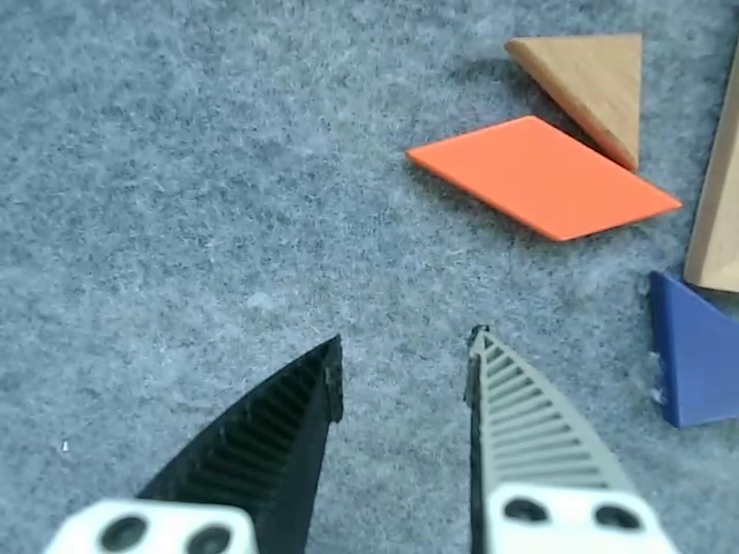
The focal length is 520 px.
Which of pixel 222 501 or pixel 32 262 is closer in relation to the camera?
pixel 222 501

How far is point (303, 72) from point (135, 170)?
0.055 m

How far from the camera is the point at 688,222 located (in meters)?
0.148

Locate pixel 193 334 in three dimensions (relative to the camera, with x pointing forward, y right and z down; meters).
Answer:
(0.158, -0.053, 0.017)

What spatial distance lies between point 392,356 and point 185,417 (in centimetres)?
6.7

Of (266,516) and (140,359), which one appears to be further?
(140,359)

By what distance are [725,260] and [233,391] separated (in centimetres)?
14.5

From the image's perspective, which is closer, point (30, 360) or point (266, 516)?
point (266, 516)

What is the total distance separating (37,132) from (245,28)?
0.219 ft

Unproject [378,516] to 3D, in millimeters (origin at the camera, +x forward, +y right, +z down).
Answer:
(166, 3, 76)

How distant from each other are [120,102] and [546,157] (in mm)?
118

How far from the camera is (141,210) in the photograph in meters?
0.152

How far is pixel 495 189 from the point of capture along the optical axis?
0.459ft

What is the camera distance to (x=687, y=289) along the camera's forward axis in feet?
0.473

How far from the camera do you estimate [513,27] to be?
14.1 cm

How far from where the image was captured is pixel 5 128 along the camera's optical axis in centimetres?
14.9

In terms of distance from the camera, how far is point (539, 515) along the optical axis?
0.072 m

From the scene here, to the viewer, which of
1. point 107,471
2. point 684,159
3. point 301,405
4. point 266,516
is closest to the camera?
point 266,516

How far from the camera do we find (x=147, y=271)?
6.11 inches

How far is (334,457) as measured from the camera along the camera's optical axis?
16.4cm

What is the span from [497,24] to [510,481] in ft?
0.386

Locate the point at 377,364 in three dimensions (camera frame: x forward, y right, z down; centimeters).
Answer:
(15.8, 0.3, 2.6)

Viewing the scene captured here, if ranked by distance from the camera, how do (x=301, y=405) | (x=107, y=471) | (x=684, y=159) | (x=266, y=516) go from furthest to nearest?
1. (x=107, y=471)
2. (x=684, y=159)
3. (x=301, y=405)
4. (x=266, y=516)
